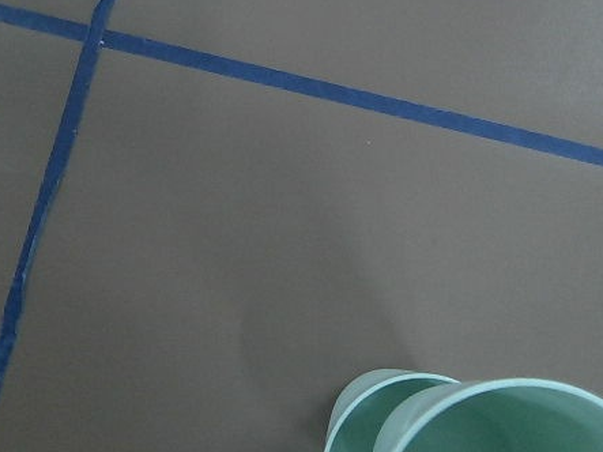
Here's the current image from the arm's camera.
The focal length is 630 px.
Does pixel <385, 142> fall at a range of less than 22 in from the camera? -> yes
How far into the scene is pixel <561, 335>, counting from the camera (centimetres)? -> 33 cm
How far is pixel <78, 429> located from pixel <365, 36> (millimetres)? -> 250 mm
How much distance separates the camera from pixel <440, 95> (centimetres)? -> 34 cm
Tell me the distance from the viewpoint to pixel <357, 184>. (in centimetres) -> 33 cm
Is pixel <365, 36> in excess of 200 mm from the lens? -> yes
